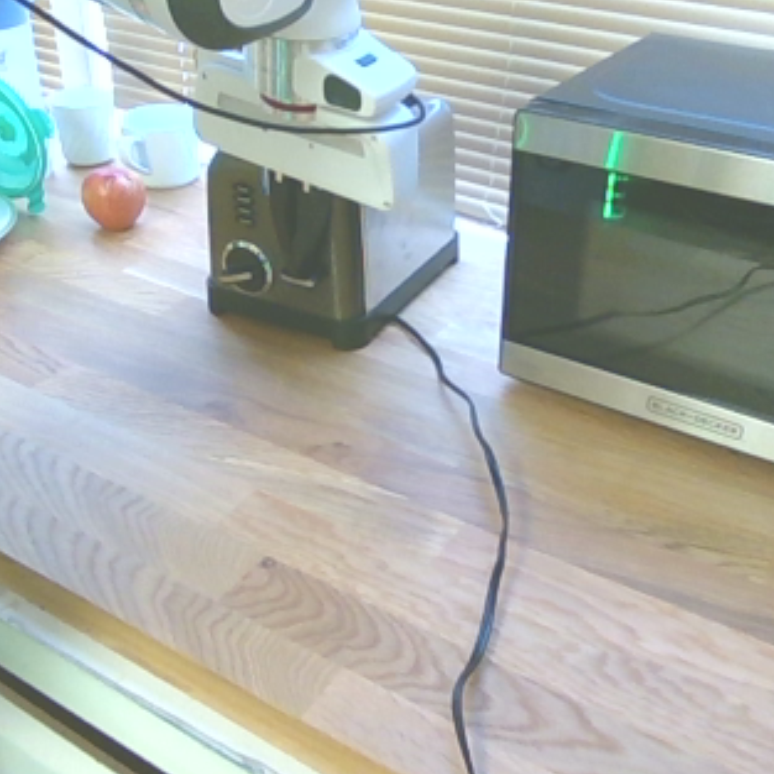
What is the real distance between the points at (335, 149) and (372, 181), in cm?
3.8
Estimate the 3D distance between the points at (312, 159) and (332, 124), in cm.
3.6
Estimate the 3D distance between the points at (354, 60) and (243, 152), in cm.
14.1
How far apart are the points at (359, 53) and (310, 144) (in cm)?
8.3
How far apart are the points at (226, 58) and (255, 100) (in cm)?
4.4
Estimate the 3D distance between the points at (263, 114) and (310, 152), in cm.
5.0
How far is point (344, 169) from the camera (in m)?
0.746
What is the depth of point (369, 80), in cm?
68.9
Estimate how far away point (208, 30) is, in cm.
60.8
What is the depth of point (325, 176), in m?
0.760
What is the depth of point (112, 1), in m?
0.650
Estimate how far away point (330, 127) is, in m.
0.737
